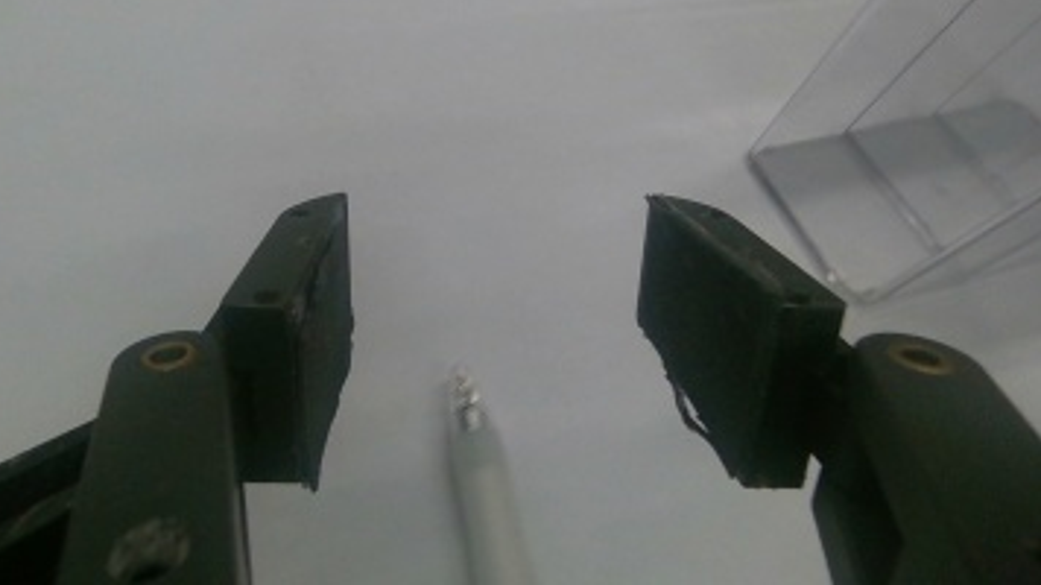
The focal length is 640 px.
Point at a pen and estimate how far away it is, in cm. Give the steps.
Pixel: (498, 560)
Endpoints: (454, 486), (508, 475)
Apparent size = sqrt((508 - 454)^2 + (486 - 475)^2) = 55 px
Actual size: about 1.2 cm
Depth = focal length * actual size / apparent size = 640 * 1.2 / 55 = 14.0 cm
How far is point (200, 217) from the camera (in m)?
0.17
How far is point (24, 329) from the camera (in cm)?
14.6
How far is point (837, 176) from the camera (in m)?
0.20
